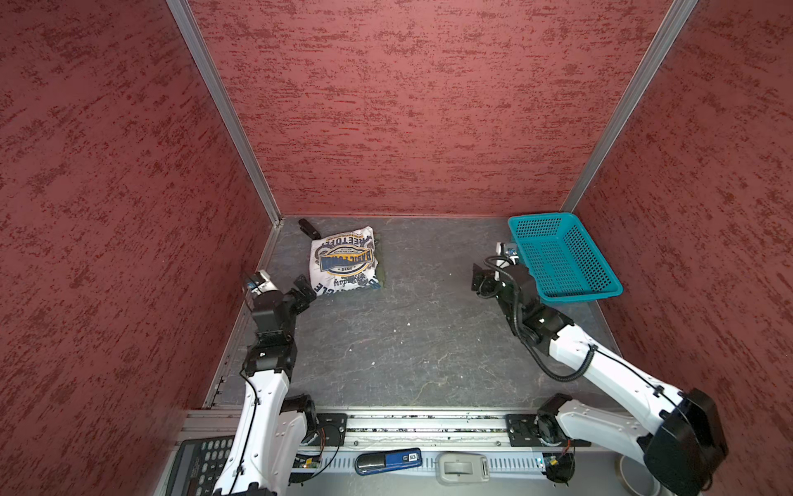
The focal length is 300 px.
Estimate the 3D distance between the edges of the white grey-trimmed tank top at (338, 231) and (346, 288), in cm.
22.3
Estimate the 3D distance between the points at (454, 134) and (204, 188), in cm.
76.0
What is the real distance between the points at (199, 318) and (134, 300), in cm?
21.7
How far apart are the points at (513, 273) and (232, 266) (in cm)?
85.4
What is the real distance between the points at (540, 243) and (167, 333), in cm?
119.0
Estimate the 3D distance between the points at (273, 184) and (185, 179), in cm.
40.2
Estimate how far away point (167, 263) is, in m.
0.704
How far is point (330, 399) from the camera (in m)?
0.803
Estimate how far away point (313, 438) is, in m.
0.725
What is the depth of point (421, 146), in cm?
101.3
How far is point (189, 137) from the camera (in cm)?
77.5
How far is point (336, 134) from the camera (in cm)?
98.1
